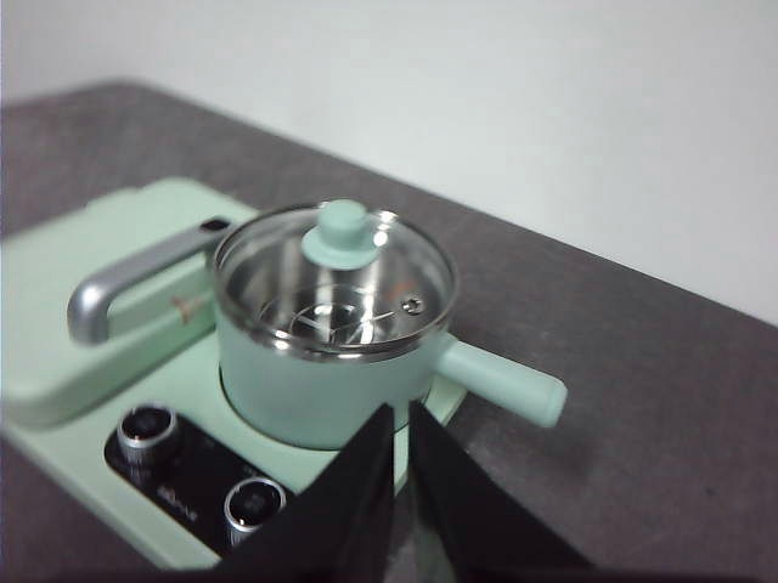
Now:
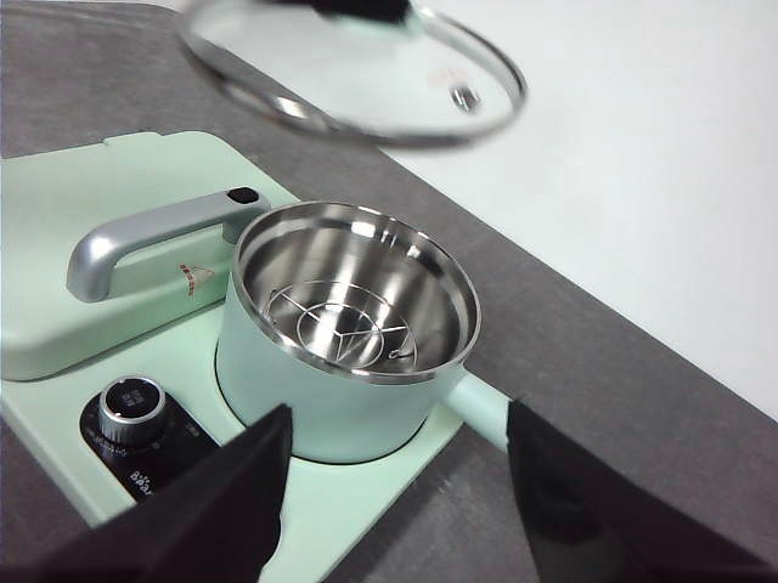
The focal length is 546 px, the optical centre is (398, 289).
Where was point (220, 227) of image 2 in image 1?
[201, 258]
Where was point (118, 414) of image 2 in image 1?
[136, 441]
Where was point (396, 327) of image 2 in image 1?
[385, 313]
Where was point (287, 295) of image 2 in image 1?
[276, 306]
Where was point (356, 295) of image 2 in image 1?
[341, 293]
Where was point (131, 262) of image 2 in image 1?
[124, 304]
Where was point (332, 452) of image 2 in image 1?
[341, 437]
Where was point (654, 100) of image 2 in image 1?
[595, 50]
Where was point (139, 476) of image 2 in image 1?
[165, 491]
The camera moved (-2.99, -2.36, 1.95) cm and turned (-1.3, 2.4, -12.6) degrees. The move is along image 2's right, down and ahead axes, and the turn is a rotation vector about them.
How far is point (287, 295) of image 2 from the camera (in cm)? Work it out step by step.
In image 1: (276, 306)
Lens distortion: small
With the camera's turn undone = (276, 306) rotated by (1.3, -2.4, 12.6) degrees = (252, 264)
Shift in x = 252 - 287 = -35 px
Pixels from centre = 252 - 398 = -146 px
Depth = (focal length * move right - pixels from centre * move ahead) / shift = (546 * (-2.99) - (-146) * 1.95) / (-35) = (-1632.54 - (-284.7)) / (-35) = -1347.84 / (-35) = 38.5 cm
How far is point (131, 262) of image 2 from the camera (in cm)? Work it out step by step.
In image 1: (124, 304)
Lens distortion: small
With the camera's turn undone = (124, 304) rotated by (1.3, -2.4, 12.6) degrees = (99, 228)
Shift in y = 228 - 262 = -34 px
Pixels from centre = 228 - 289 = -61 px
Depth = (focal length * move down - pixels from centre * move ahead) / shift = (546 * (-2.36) - (-61) * 1.95) / (-34) = (-1288.56 - (-118.95)) / (-34) = -1169.61 / (-34) = 34.4 cm
